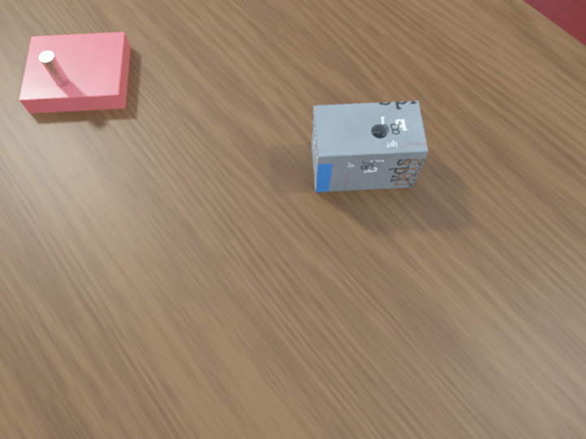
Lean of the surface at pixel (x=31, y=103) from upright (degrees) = 1°
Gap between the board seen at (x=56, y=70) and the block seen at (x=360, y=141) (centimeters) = 16 cm
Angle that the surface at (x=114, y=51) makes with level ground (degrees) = 0°
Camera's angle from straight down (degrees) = 24°
